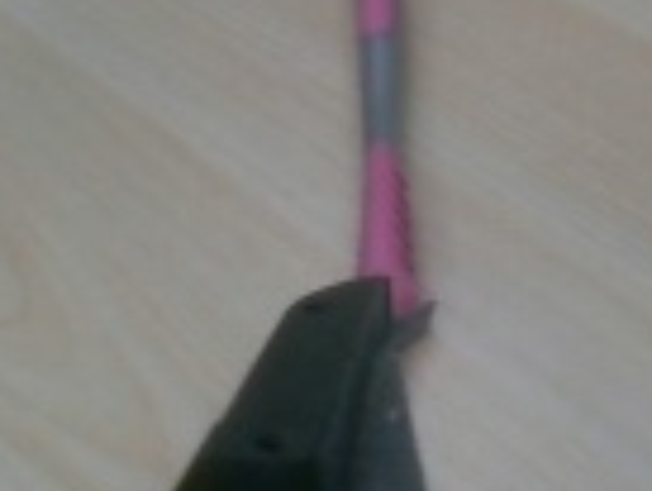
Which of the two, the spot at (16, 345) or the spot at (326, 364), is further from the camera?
spot at (16, 345)

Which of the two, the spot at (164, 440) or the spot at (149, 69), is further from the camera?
spot at (149, 69)

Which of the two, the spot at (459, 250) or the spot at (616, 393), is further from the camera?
spot at (459, 250)

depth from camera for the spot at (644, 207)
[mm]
185

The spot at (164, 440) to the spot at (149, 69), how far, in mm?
93

